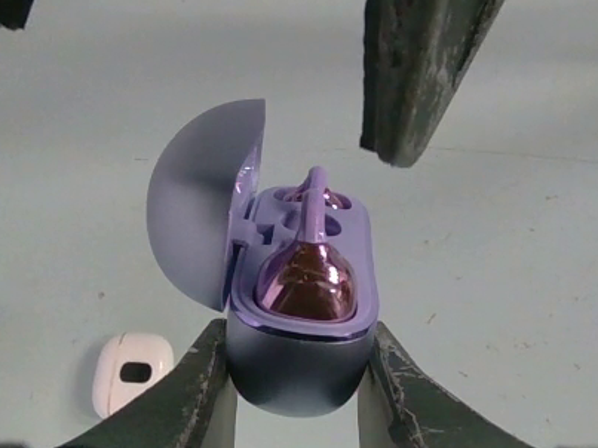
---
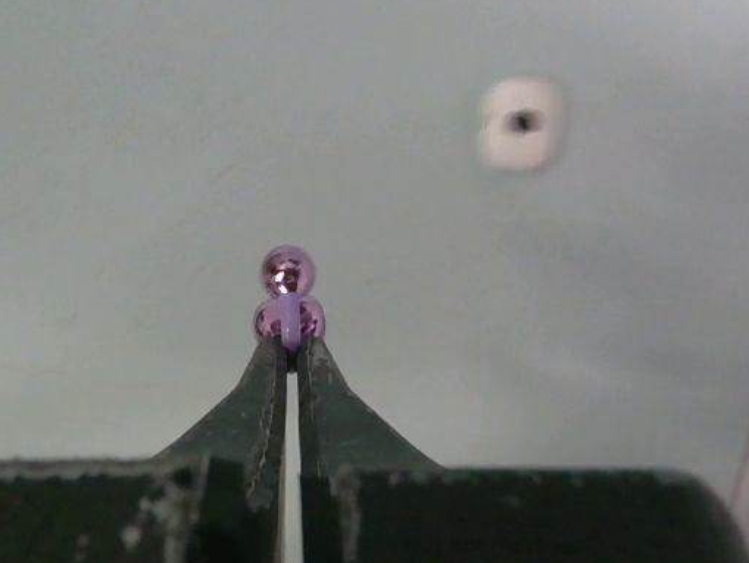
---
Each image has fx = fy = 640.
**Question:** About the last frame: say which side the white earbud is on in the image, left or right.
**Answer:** right

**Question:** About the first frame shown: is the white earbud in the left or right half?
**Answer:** left

